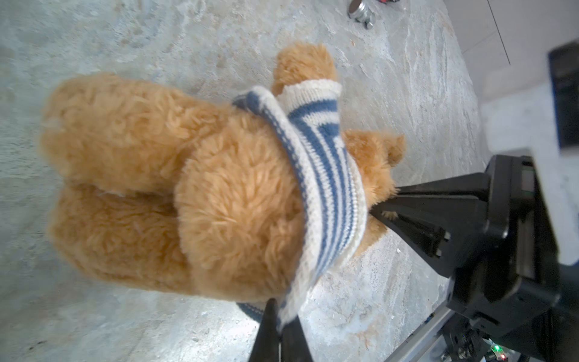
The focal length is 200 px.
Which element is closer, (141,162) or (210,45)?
(141,162)

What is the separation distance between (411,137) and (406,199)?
24.2 cm

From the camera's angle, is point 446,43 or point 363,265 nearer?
point 363,265

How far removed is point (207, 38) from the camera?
225 millimetres

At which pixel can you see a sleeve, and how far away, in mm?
(313,93), 113 mm

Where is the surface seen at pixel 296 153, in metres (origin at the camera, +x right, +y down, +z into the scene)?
(0.007, -0.015, 0.084)

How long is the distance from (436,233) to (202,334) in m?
0.22

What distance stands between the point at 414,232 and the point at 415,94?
1.007 feet

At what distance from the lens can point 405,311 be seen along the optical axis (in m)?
0.28

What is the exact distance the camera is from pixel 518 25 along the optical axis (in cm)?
42.9

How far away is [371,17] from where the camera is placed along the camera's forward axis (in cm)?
32.8

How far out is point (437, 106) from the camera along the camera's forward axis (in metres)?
0.39

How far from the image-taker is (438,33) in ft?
1.42

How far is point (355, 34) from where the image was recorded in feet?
1.07

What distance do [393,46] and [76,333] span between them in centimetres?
53.8

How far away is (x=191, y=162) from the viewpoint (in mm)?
85

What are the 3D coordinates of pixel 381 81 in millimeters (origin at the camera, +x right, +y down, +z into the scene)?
(170, -172, 334)

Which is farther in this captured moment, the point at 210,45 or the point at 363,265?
the point at 363,265
